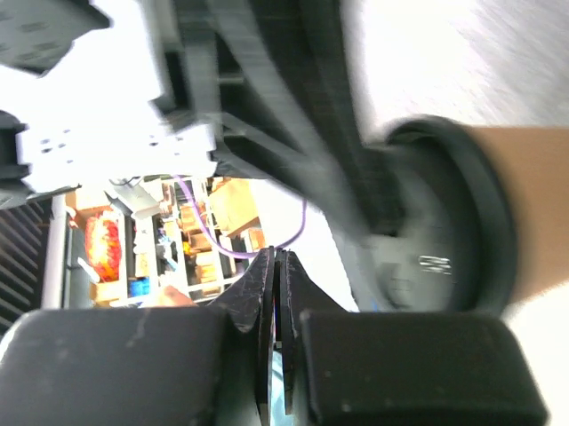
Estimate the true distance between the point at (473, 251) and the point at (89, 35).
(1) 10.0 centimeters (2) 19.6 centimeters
2
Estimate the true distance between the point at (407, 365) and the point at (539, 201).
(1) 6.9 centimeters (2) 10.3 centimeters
2
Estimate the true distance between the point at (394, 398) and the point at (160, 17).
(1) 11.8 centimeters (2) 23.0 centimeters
1
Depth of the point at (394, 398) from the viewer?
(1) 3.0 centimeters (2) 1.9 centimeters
1
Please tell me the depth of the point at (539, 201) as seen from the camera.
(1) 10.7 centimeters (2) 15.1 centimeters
1
